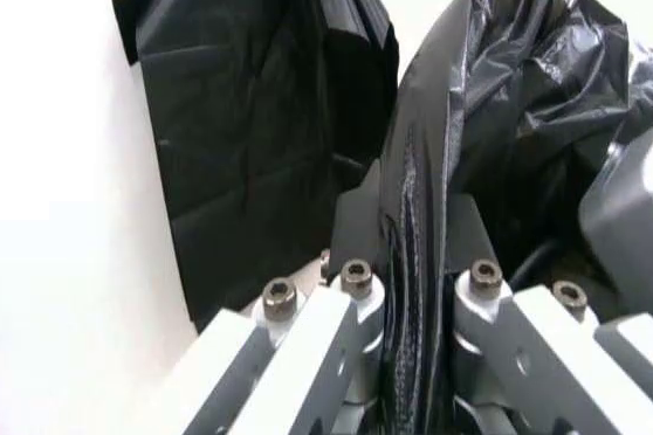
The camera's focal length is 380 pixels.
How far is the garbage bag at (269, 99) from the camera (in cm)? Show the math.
Physical size ≈ 24.8 cm
Edges: (153, 128), (396, 69)
Size in the image = √((396 − 153)² + (128 − 69)²) = 250 px
Distance = focal length × physical size ÷ size in the image = 380 × 24.8 ÷ 250 = 37.7 cm
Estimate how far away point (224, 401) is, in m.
0.071
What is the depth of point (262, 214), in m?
0.454
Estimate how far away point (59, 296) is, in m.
0.379
